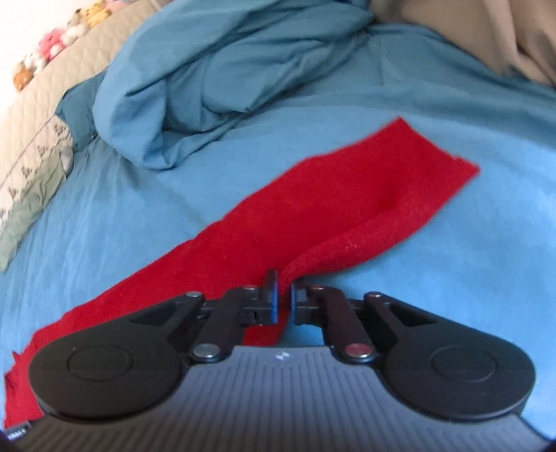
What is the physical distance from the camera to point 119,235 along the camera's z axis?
22.9cm

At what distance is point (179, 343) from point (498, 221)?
15.1 centimetres

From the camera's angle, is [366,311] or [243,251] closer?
[366,311]

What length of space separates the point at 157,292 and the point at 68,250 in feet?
0.94

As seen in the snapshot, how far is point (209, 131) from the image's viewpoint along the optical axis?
25.8 cm

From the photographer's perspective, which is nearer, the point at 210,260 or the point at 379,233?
the point at 379,233

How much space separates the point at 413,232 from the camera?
112mm

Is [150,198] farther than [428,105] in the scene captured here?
Yes

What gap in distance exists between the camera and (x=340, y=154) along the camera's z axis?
160mm

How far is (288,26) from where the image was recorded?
258mm

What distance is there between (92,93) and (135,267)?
1196 mm

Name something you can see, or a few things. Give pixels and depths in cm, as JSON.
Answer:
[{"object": "garment", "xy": [347, 205], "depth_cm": 14.6}, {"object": "bunched blue duvet", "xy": [222, 70], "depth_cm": 23.8}]

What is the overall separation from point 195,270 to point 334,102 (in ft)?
0.63

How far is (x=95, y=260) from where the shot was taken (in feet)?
0.75

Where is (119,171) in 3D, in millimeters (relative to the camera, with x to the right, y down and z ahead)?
(-252, -74, 340)

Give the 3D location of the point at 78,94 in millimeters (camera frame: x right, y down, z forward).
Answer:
(-977, -602, 840)

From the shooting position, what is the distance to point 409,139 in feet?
0.48

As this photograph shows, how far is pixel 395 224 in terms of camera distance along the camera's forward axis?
114 millimetres
